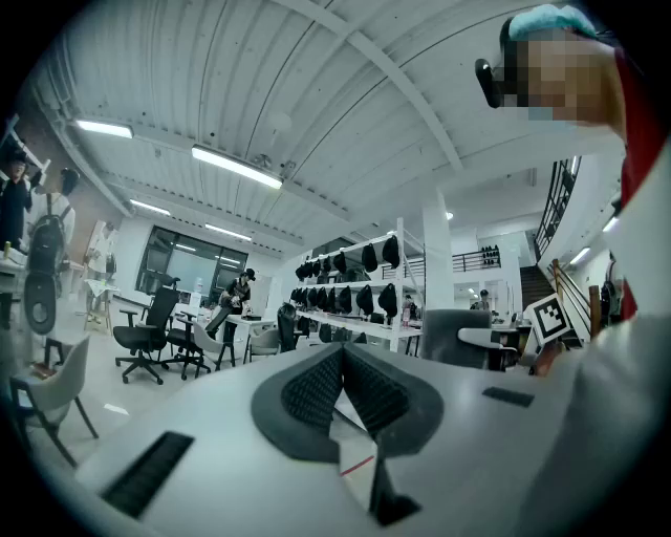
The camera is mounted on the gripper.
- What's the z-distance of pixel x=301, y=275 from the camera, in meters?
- Estimated at 2.576 meters.
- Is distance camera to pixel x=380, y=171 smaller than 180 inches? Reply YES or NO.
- YES.
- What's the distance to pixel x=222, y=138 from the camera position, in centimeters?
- 141.6 centimeters, roughly.
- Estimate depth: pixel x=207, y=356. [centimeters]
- Roughly 127.4 centimeters from the viewpoint.
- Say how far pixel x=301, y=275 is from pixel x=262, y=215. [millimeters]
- 1898 millimeters
